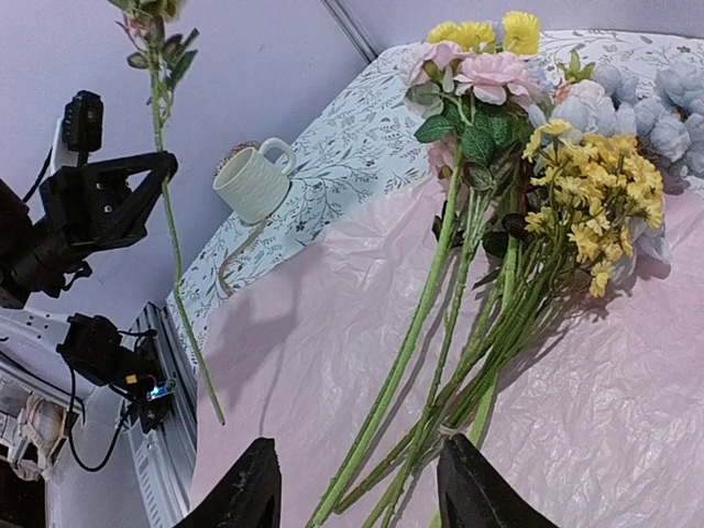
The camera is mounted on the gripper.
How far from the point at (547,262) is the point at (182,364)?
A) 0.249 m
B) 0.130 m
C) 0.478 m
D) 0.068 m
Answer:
C
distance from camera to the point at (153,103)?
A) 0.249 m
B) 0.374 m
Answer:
A
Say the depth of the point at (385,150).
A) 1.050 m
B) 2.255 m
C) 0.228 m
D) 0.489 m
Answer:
D
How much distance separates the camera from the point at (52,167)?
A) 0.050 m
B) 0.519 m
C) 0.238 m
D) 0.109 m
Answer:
C
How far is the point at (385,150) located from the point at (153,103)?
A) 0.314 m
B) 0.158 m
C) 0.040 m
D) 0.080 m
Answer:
A
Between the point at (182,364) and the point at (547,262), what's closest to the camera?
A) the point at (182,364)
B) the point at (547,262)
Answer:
B
